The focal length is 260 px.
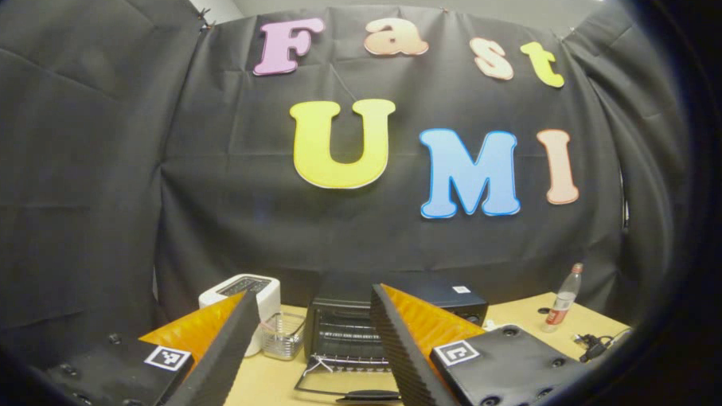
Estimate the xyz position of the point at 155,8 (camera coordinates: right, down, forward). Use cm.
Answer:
(-83.9, -96.9, 49.3)

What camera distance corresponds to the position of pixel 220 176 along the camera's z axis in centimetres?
76.5

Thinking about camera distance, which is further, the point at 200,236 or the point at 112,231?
the point at 200,236

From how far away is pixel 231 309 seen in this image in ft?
0.376

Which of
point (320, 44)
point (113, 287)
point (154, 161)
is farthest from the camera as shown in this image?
point (320, 44)

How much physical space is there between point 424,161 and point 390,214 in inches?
8.60

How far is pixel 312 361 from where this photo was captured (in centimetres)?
45.1

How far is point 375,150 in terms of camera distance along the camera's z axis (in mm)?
780

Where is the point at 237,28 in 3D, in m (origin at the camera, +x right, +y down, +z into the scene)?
(-0.552, -0.966, 0.846)

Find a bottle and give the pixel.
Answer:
(565, 296)

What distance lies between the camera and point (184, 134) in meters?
0.751

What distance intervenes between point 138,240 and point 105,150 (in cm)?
35.5

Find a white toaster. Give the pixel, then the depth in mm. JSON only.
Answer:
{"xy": [268, 296], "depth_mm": 525}

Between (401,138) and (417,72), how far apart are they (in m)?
0.325

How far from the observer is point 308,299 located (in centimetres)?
76.7

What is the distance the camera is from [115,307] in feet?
1.448

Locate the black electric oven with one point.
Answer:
[354,320]

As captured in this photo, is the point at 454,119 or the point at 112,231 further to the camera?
the point at 454,119

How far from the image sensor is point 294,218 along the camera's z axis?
2.519ft

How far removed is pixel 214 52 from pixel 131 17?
1.563 feet

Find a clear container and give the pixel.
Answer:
(284, 335)

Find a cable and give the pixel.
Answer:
[594, 344]
